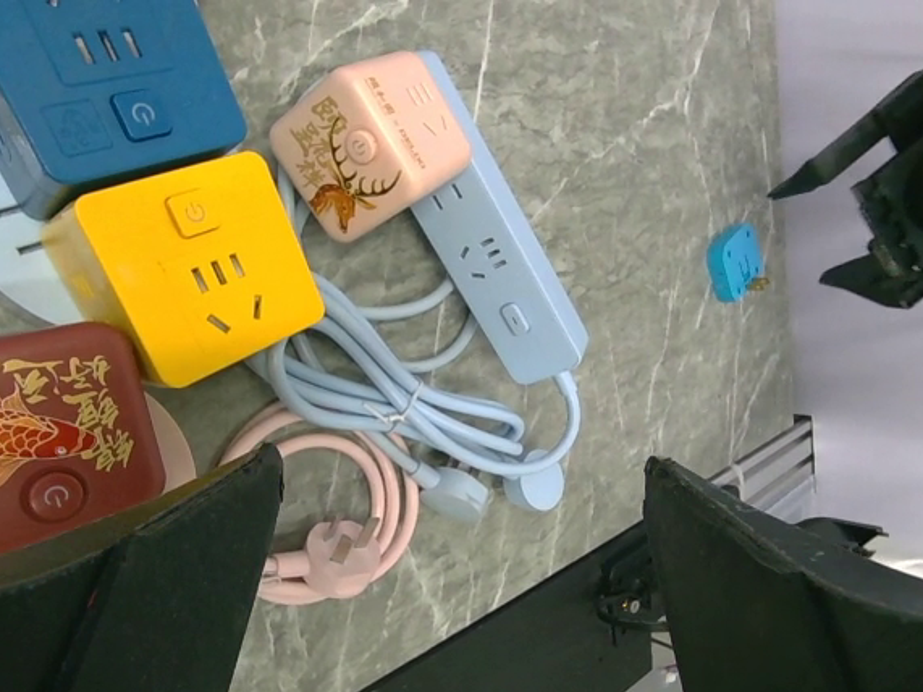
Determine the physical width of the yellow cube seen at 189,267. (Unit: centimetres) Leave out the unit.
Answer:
7.6
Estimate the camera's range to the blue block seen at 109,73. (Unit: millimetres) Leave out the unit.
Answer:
171
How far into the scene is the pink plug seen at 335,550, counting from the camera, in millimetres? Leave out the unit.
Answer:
293
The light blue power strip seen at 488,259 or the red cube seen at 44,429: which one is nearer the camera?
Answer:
red cube
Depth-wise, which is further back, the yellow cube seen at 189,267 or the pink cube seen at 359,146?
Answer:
pink cube
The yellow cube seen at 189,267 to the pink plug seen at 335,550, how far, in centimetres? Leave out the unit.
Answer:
15.3
